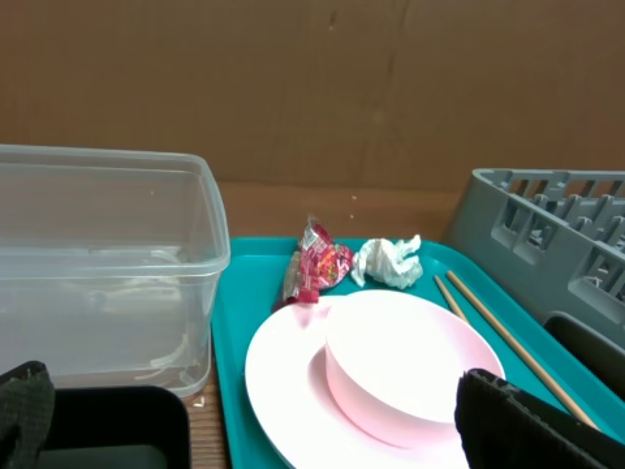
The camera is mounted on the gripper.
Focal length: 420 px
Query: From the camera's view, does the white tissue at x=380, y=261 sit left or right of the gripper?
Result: right
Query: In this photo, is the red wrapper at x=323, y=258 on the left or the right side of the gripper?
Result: right
